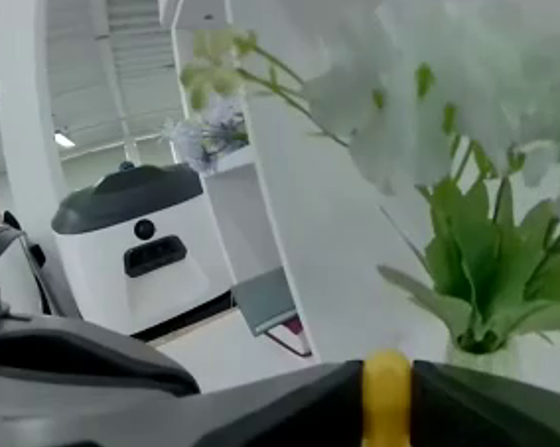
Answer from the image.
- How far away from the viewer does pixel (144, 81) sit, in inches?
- 148.7in.
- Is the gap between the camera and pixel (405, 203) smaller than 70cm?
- Yes.
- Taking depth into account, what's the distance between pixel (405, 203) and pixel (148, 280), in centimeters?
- 74.5cm.
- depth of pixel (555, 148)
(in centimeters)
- 3.6cm.
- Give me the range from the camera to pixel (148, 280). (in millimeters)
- 839mm.
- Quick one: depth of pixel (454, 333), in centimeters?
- 12.5cm.
